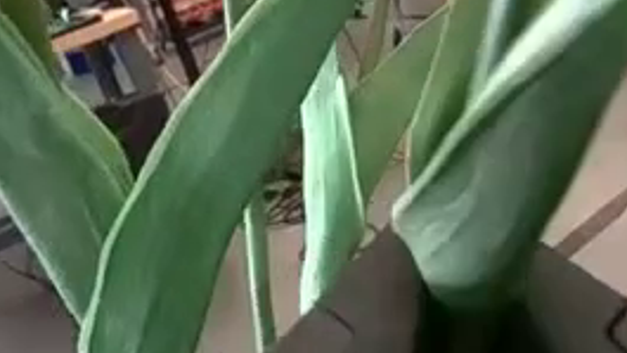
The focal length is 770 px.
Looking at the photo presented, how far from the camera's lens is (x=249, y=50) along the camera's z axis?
0.122 metres

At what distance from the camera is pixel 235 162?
12.7 cm

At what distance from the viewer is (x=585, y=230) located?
2.032 m

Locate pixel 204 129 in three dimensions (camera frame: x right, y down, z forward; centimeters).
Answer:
(-1.7, -0.8, 12.5)

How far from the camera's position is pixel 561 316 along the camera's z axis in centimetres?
7.2

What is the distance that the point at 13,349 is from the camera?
2.517 m

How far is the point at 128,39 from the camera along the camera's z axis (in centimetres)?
266.9

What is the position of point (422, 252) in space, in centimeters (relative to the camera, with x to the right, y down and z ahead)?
(1.1, 0.8, 7.9)

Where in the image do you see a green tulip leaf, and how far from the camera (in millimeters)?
(493,207), 70 millimeters

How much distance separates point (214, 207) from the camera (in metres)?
0.129

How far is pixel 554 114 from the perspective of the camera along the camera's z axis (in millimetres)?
63

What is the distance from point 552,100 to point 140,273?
3.42 inches

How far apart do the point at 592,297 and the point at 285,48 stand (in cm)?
6.6

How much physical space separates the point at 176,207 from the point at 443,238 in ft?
0.206
